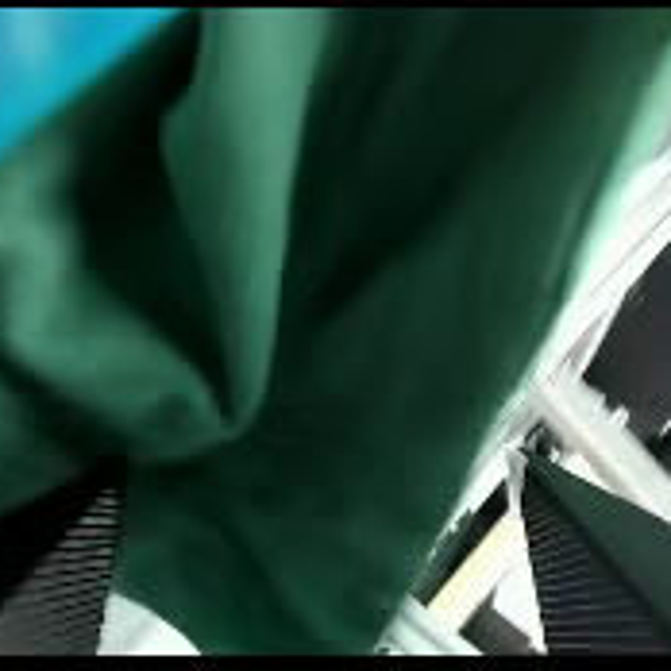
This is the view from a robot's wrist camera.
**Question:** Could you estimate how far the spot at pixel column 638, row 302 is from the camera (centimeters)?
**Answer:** roughly 65.0 centimetres

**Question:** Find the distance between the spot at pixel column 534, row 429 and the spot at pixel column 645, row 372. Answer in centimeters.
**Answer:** roughly 9.3 centimetres

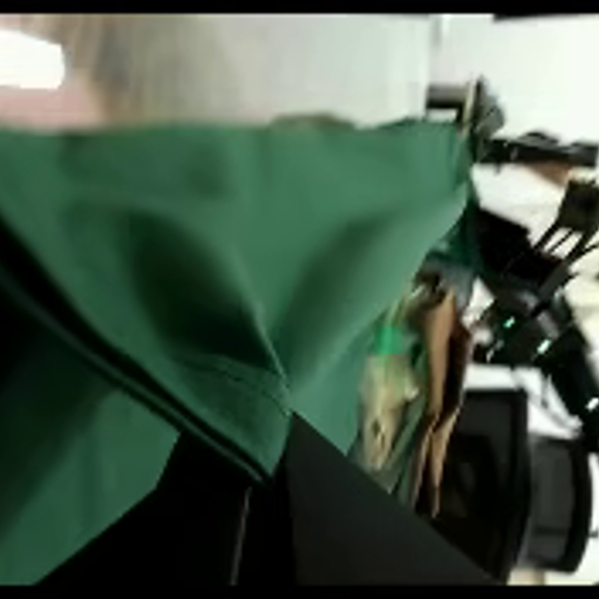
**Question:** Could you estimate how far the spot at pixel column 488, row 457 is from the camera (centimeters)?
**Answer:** roughly 185.5 centimetres

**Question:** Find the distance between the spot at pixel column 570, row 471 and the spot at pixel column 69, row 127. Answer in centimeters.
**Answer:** roughly 175.6 centimetres

